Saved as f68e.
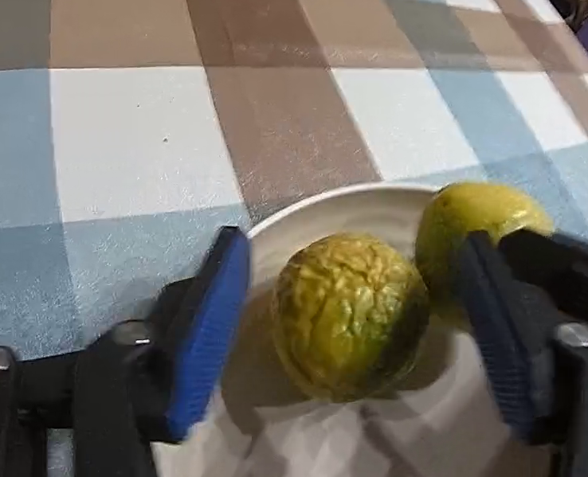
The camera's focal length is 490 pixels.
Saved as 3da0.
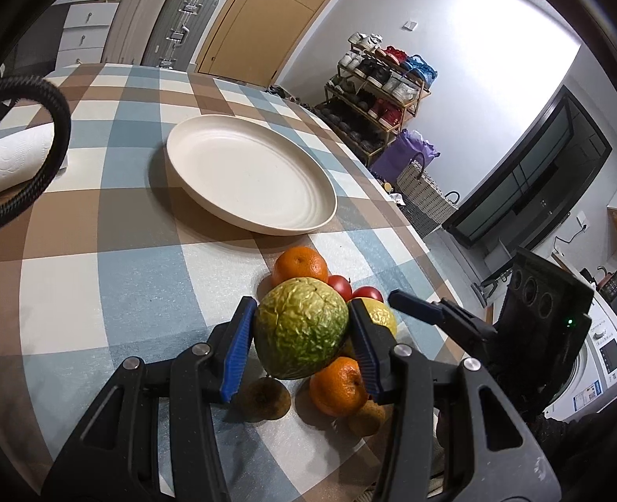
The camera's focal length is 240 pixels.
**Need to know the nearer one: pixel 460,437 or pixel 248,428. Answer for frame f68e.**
Pixel 248,428.

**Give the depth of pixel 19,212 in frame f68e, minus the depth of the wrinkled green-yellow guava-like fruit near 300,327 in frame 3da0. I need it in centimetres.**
4.7 centimetres.

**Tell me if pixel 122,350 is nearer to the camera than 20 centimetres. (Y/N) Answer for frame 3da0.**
Y.

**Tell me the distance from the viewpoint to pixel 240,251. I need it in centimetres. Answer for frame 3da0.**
Approx. 19.1 centimetres.

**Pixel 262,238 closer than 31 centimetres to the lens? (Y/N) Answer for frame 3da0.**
Y.

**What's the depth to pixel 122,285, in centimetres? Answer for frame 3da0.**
Approx. 11.9 centimetres.

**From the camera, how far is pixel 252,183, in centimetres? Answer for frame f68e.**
Approx. 18.3 centimetres.

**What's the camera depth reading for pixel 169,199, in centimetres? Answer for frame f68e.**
Approx. 16.6 centimetres.

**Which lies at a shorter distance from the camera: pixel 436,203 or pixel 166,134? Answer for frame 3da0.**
Pixel 166,134.

